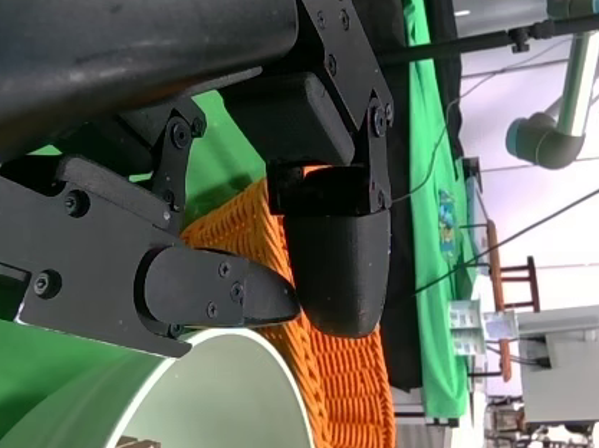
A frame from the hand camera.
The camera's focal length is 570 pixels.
Looking at the point at [167, 418] and the point at [356, 98], the camera sits closer to the point at [356, 98].
From the viewpoint of this photo, the point at [6, 420] is 0.238 m away.
Judging by eye, the point at [569, 124] is 1.386 m from the camera.
In this image, the depth of the point at [388, 430] is roughly 0.521 m.
From the viewpoint of this photo, the point at [63, 411] is 0.183 m away.
The z-distance from the camera to the point at [427, 420] is 1.072 m.
